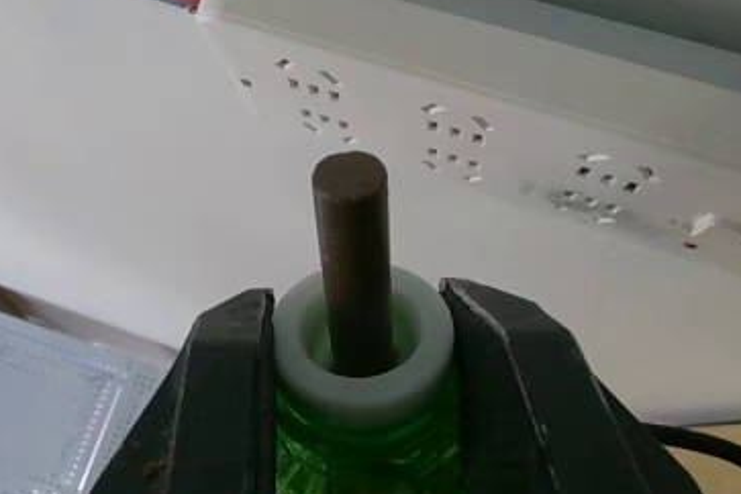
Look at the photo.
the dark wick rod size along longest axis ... 2.5 cm
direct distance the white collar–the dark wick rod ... 1.7 cm
